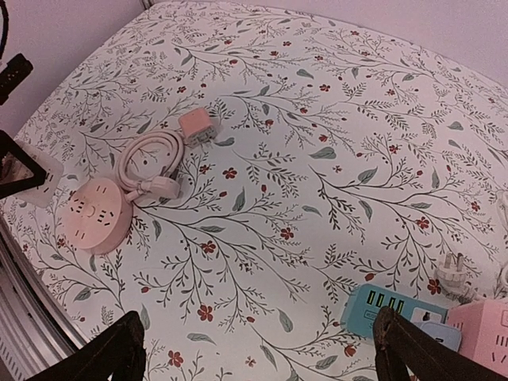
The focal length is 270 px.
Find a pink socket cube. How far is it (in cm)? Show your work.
Location: (196, 125)
Edge pixels: (183, 133), (210, 120)
Size in the image = sqrt((210 - 183)^2 + (133 - 120)^2) = 30 px
Real size: about 3.9 cm
Distance = focal length * real size / size in the image = 270 * 3.9 / 30 = 35.1 cm
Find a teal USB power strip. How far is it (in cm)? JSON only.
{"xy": [367, 298], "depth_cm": 22.1}
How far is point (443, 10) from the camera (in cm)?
33.5
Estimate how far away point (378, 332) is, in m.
0.088
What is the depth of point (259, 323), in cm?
25.1
